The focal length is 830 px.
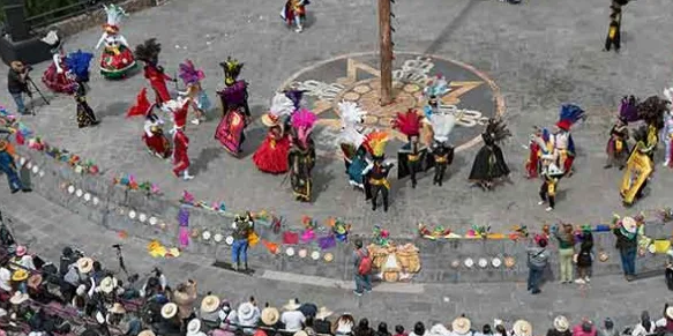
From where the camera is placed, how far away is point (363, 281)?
1788cm

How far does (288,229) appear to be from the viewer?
18743mm

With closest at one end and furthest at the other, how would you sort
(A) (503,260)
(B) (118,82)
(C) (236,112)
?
1. (A) (503,260)
2. (C) (236,112)
3. (B) (118,82)

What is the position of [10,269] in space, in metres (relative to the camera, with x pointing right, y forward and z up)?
(-6.66, 17.25, -2.08)

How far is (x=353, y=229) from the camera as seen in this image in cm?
1934

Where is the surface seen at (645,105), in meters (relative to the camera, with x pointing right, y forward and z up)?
(7.32, 19.31, 1.47)

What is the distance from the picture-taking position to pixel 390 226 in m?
19.2

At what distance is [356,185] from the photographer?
66.3ft

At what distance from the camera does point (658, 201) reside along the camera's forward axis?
19373 millimetres

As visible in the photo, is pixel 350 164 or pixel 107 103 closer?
pixel 350 164

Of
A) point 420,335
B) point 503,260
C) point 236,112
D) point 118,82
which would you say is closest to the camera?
point 420,335

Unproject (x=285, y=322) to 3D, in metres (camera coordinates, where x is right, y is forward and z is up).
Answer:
(-0.95, 15.70, -2.92)

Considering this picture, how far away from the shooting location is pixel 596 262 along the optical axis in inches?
710

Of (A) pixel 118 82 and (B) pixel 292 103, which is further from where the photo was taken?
(A) pixel 118 82

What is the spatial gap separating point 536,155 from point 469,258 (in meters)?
3.51

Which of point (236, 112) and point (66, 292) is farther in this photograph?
point (236, 112)

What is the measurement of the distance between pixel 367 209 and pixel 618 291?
6.01 m

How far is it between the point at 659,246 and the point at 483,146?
212 inches

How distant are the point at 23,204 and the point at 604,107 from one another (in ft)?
52.5

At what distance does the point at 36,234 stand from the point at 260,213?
5586mm

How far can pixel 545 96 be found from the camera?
24.1m

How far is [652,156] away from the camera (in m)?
19.8

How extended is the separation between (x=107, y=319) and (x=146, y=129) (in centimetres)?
611
